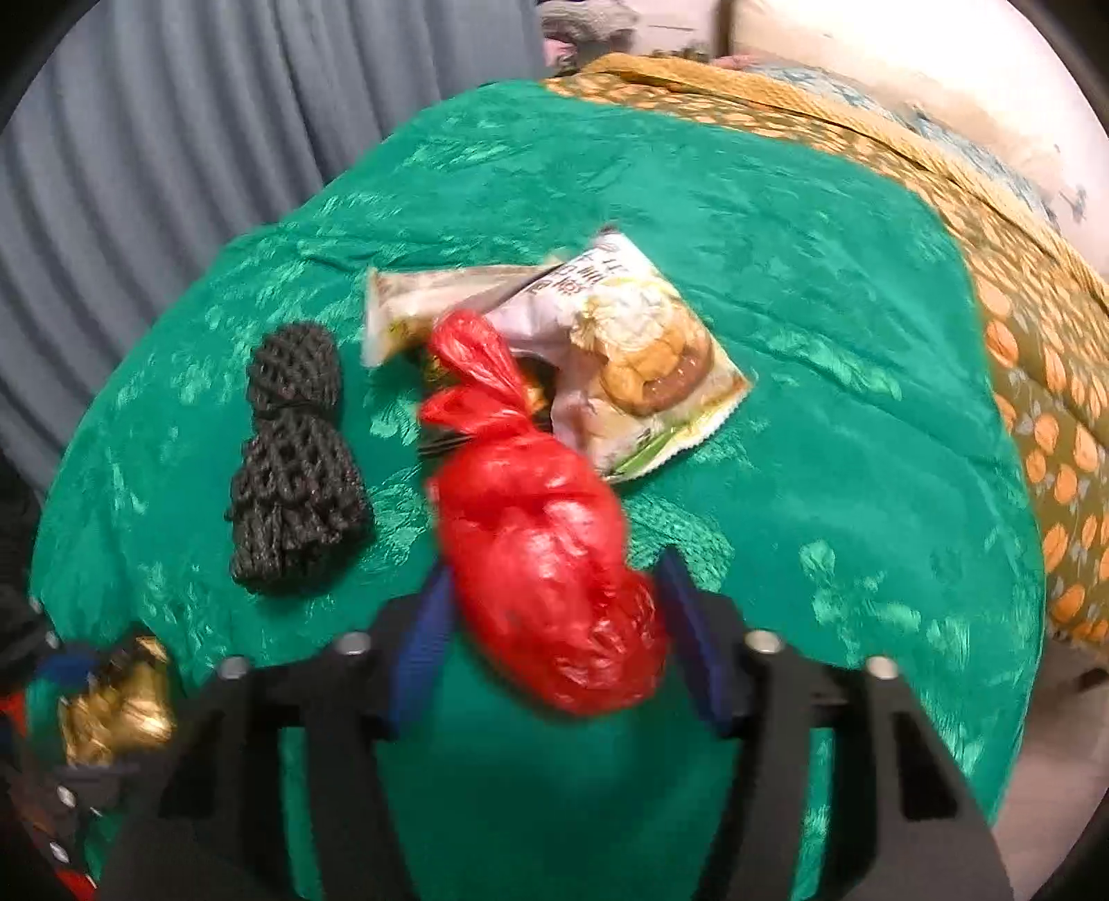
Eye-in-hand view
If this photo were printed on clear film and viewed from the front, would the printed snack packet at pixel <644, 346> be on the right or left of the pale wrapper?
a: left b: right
b
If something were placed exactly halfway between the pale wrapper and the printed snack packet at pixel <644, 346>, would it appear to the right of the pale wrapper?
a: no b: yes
b
